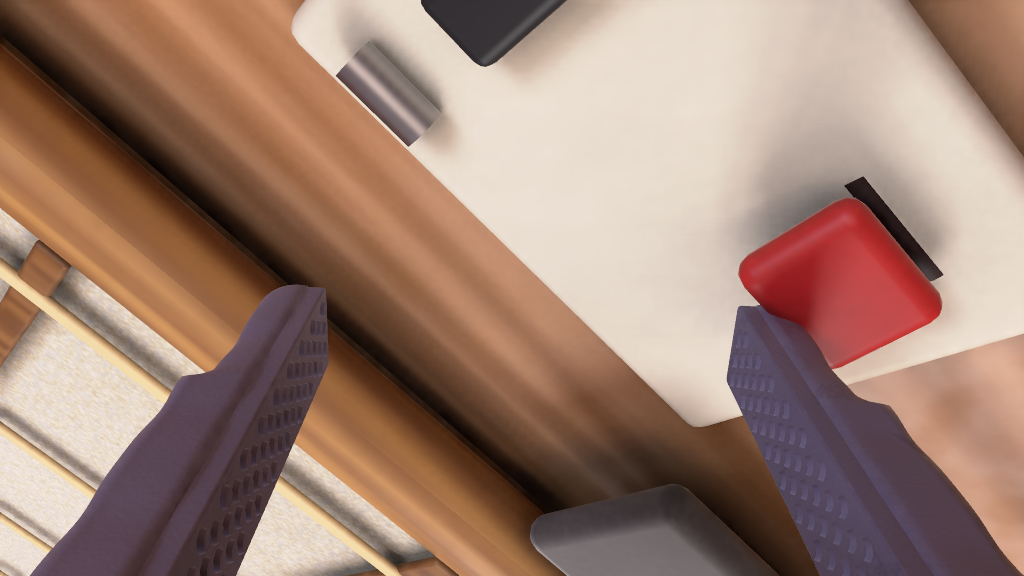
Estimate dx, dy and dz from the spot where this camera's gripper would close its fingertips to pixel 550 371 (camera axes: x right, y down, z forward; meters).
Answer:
(0.007, 0.014, 0.072)

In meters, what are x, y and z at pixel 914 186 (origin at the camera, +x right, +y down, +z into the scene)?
(0.070, -0.018, 0.148)

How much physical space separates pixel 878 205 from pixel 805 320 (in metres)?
0.02

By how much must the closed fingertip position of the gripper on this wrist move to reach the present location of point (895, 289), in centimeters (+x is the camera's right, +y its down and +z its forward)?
(6.4, -0.9, -1.9)

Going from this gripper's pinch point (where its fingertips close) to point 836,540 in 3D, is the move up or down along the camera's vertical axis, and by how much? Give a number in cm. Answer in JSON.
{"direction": "down", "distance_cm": 2.4}

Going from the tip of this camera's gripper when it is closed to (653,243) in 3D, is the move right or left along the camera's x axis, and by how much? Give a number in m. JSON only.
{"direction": "right", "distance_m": 0.026}

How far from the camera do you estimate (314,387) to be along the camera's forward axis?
0.15 metres

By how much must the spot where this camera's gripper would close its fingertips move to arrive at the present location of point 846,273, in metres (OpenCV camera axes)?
(0.055, -0.012, -0.018)

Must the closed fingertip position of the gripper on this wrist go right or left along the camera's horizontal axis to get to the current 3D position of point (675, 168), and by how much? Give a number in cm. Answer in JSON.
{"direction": "right", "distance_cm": 2.8}

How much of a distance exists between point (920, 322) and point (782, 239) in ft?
0.10

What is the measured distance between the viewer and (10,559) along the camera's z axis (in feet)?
1.91

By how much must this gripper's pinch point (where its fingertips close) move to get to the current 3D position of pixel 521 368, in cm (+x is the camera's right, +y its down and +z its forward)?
(-0.1, 1.4, 7.6)

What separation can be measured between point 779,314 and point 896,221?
26mm

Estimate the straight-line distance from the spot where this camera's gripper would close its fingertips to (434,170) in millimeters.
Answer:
47

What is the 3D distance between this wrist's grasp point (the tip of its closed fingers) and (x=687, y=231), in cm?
3.9

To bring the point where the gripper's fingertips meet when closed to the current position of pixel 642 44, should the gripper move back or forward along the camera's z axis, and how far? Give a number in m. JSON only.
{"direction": "back", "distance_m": 0.018}

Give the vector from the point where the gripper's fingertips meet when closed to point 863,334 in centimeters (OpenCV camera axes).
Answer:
(6.1, -0.1, -1.2)

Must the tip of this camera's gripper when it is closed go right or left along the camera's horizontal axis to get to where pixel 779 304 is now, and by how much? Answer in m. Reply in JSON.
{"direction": "right", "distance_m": 0.045}

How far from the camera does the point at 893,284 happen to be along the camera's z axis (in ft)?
0.49

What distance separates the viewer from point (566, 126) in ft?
0.55
